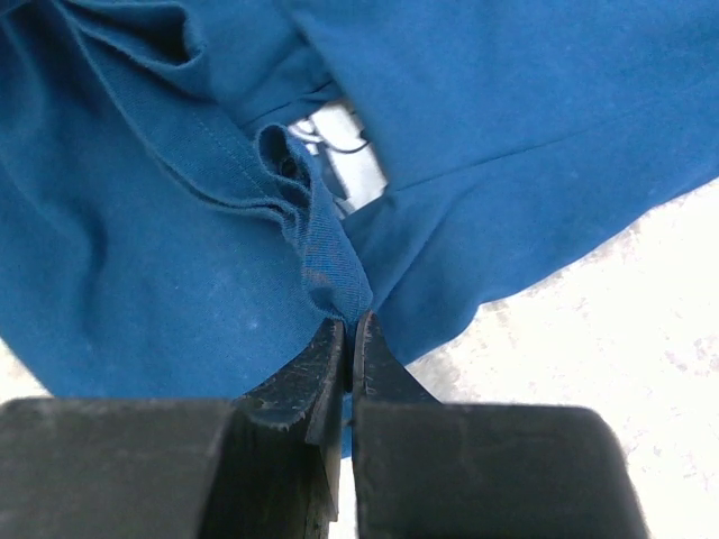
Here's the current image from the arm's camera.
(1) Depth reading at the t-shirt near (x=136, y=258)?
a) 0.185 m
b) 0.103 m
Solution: a
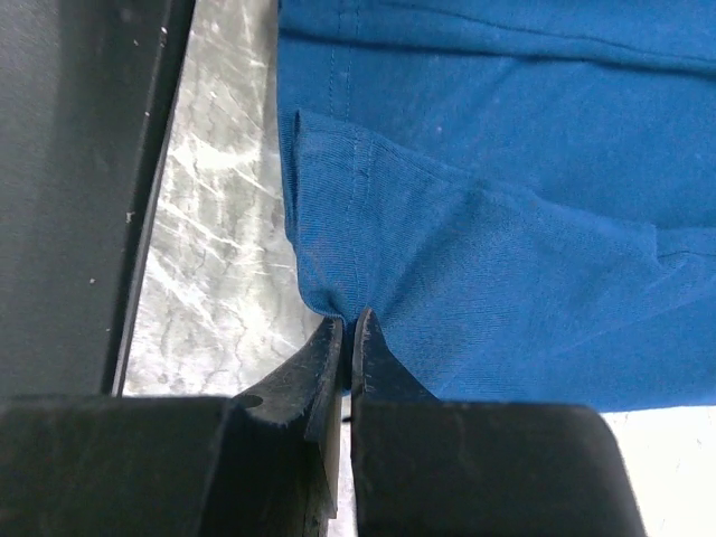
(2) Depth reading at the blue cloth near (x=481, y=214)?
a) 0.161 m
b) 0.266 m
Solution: a
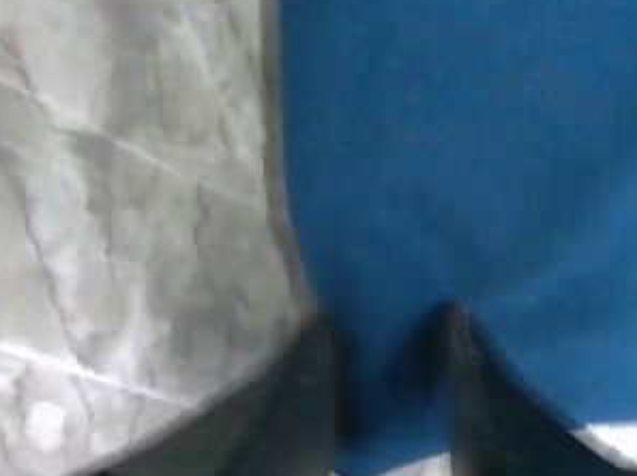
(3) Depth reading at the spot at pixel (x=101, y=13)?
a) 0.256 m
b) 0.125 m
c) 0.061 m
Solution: b
